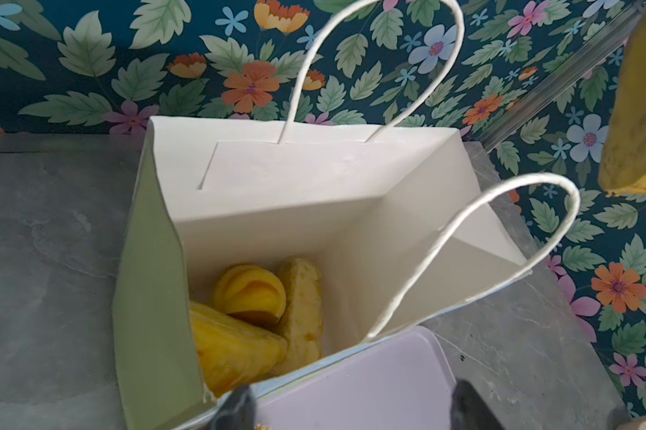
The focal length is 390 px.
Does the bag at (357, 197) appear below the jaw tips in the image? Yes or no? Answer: no
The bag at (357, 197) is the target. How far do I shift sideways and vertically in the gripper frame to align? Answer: right by 4 mm, then down by 71 mm
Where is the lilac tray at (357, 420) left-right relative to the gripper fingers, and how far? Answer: right by 5 mm
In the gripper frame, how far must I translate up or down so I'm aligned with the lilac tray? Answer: down by 314 mm
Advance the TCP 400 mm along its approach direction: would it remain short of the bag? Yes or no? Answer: no
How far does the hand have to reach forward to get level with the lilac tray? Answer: around 205 mm
